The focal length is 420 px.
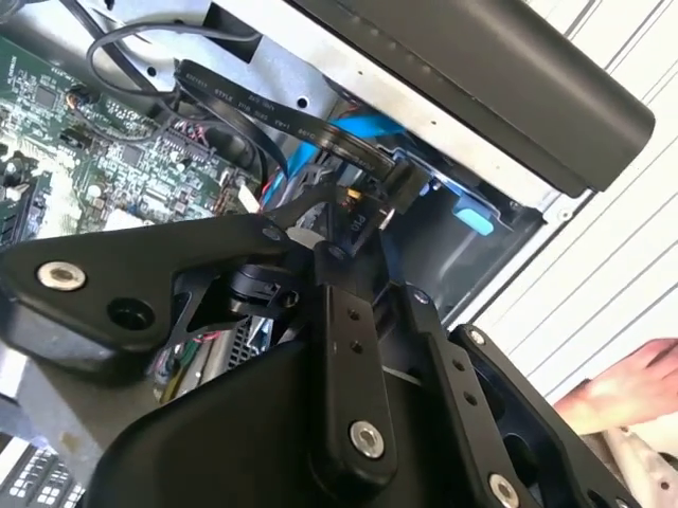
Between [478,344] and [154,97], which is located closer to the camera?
[478,344]

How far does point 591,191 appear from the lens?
0.146 m

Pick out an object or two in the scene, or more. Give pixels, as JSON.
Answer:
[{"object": "flat black wire", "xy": [245, 101]}]

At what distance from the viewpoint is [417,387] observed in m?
0.092

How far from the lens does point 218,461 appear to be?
0.194 feet

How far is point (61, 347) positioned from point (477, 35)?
0.421ft

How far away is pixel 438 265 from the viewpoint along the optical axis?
21.5cm

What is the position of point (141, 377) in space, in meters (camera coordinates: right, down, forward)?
(-0.033, 0.021, 0.069)

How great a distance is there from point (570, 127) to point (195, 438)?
0.139 metres

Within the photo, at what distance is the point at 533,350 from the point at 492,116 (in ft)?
1.139

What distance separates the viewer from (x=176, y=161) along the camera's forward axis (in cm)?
28.8

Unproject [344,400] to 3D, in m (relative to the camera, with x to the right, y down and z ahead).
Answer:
(0.001, 0.025, 0.071)

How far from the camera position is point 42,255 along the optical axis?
70 mm

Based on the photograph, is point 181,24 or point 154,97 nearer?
point 181,24

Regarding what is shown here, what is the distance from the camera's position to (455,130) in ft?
0.442

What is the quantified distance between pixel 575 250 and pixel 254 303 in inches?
13.26

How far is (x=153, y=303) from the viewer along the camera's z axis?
0.238 feet

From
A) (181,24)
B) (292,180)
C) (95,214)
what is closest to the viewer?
(181,24)
